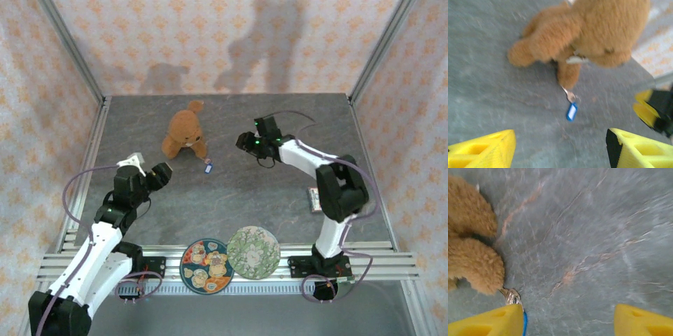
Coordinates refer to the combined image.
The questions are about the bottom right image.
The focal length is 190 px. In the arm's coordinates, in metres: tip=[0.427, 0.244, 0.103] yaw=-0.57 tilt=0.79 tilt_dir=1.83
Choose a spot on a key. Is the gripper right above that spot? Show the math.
Key: pixel (512, 297)
Where the gripper would land: (627, 286)
Gap right in the picture ~ -0.143 m
Gap up in the picture ~ -0.027 m
Picture right, in the arm's axes = (cos(yaw), sin(yaw)) = (cos(-0.57), sin(-0.57)) = (0.842, -0.540)
Picture up, in the arm's axes = (-sin(yaw), cos(yaw)) = (0.540, 0.842)
Move = gap right * picture right + gap up * picture up = -0.143 * (0.842, -0.540) + (-0.027) * (0.540, 0.842) = (-0.135, 0.054) m
New position = tip + move = (0.427, 0.244) + (-0.135, 0.054) = (0.292, 0.298) m
Length of the move = sqrt((-0.135)**2 + 0.054**2) = 0.145 m
Lined up (within 0.02 m)? 0.145 >= 0.02, so no
